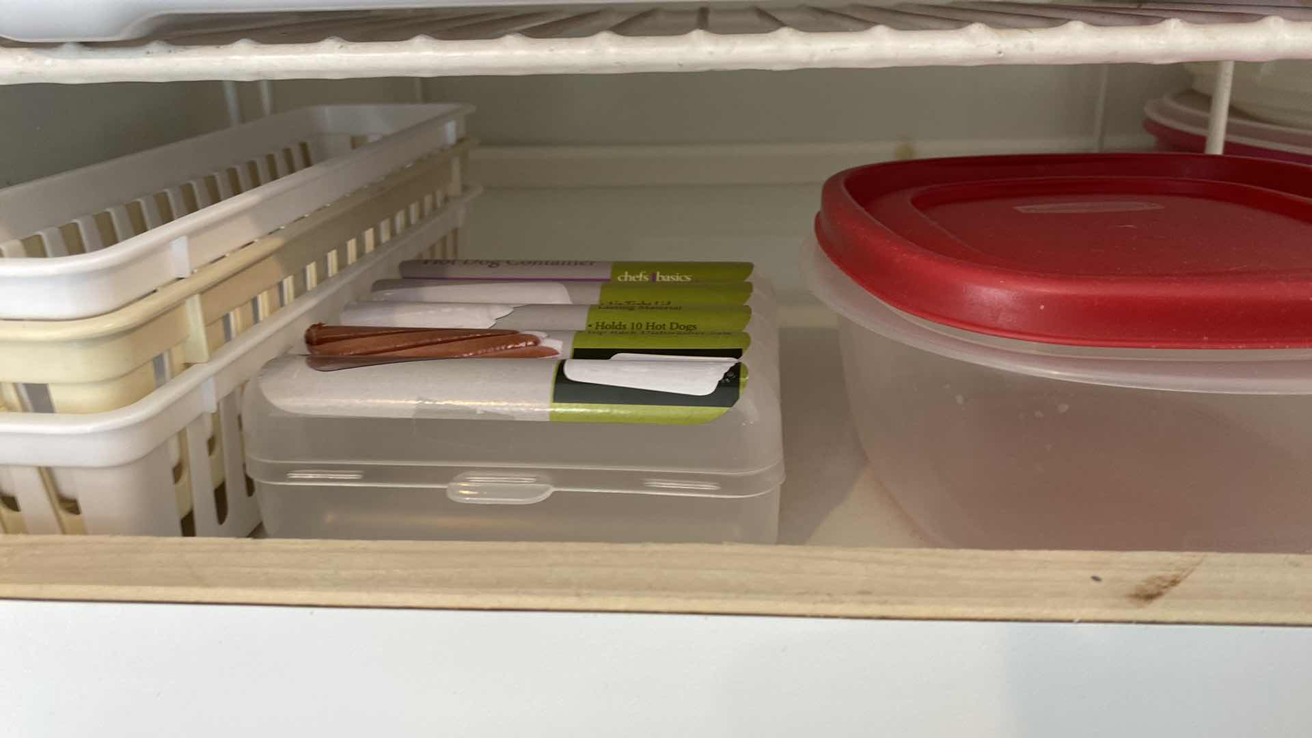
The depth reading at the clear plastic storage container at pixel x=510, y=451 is 398 mm.
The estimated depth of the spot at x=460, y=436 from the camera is 400 mm.
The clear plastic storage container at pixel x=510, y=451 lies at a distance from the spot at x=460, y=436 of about 15 mm.
